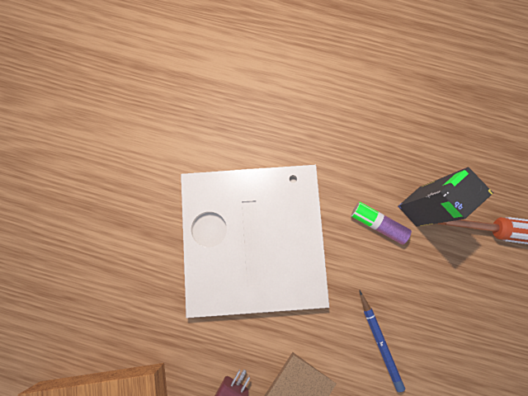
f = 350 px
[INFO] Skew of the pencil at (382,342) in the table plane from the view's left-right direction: 69°
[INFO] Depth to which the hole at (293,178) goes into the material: 12 mm
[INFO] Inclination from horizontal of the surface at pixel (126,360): 0°
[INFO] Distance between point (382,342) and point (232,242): 210 mm
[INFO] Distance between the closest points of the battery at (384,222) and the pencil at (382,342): 72 mm
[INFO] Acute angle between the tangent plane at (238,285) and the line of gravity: 90°
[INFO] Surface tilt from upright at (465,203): 90°
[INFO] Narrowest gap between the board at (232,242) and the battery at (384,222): 38 mm
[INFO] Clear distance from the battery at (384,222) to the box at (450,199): 11 mm
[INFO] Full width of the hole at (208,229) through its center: 43 mm
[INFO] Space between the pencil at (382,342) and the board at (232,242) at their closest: 39 mm
